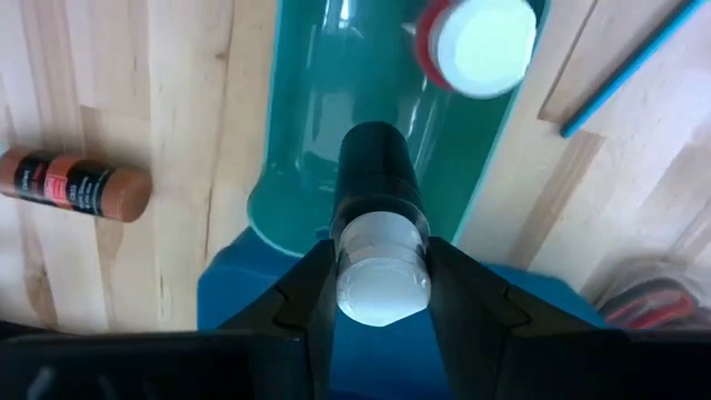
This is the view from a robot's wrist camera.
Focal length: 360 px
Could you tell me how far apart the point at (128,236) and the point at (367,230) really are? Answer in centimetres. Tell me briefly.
Taking depth into account, the point at (128,236) and the point at (367,230) are 23.4 centimetres apart.

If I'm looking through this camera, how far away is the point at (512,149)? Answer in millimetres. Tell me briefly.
Along the camera's viewing axis, the point at (512,149) is 213 millimetres out.

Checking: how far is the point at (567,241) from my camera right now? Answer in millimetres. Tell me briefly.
In camera coordinates, the point at (567,241) has a depth of 240 millimetres.

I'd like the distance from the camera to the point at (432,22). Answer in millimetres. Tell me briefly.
The point at (432,22) lies at roughly 105 millimetres from the camera.

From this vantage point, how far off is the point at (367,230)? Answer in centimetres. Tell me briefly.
In camera coordinates, the point at (367,230) has a depth of 10.3 centimetres.

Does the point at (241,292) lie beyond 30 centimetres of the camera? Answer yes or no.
no

